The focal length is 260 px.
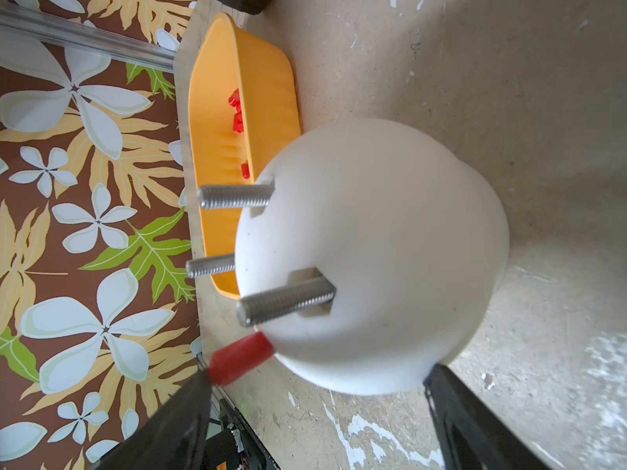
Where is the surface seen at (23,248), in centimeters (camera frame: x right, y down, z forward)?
(-57.8, 2.4, 53.8)

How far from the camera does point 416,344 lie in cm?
8.1

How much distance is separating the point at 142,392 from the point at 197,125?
2.139ft

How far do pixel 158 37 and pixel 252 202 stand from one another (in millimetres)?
738

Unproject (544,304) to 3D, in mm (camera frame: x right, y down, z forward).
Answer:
(111, 31, 124)

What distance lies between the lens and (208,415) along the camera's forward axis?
0.304ft

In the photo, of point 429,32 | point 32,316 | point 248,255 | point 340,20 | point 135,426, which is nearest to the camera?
point 248,255

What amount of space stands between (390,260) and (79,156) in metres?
0.757

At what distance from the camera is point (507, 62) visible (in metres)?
0.126

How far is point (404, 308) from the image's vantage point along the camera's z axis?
3.10 inches

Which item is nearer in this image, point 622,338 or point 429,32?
point 622,338

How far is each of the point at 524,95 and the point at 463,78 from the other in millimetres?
33

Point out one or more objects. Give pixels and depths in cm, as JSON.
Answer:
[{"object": "red screw protection sleeve", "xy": [239, 357], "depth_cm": 9.8}]

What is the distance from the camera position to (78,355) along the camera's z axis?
58.9 cm

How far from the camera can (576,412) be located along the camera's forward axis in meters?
0.119

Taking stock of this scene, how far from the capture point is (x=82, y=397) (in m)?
0.594

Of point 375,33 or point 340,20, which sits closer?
point 375,33

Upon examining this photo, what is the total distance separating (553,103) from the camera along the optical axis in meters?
0.115
